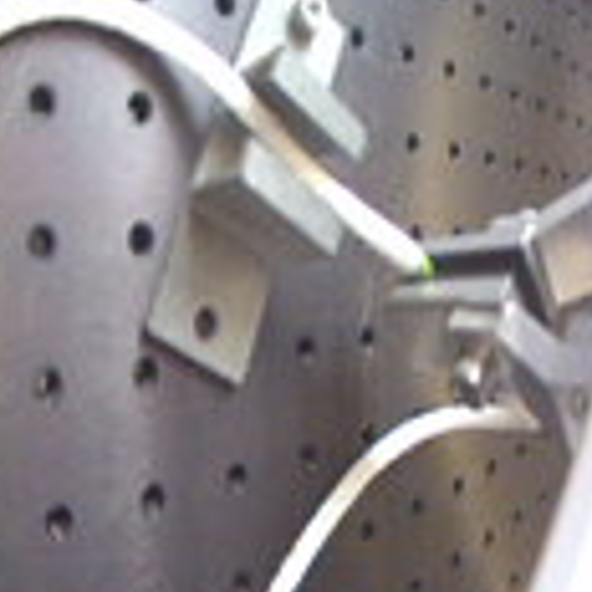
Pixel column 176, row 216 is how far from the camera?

In camera coordinates, pixel column 176, row 216 has a depth of 13.5 cm.

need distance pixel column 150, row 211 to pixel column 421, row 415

The real-world distance between pixel column 150, row 211 and pixel column 421, row 415 is approximately 11.3 cm.

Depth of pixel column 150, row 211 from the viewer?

The camera is separated from pixel column 150, row 211 by 13.1 cm.

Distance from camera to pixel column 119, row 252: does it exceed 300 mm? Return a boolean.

false

